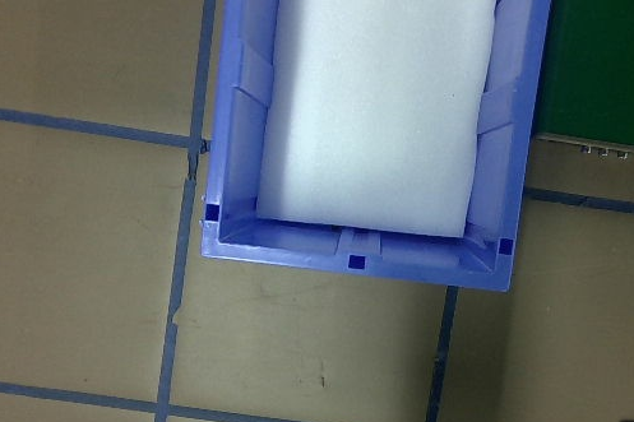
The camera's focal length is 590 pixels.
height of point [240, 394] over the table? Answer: Approx. 0.0 inches.
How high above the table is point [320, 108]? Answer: Approx. 1.4 inches.
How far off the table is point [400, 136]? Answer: Approx. 1.4 inches.
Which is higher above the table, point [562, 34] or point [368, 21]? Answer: Point [562, 34].
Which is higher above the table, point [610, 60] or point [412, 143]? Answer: Point [610, 60].
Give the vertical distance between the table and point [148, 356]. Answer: Approx. 0.0 inches.
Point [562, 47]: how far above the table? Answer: Approx. 2.8 inches.
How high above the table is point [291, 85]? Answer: Approx. 1.4 inches.
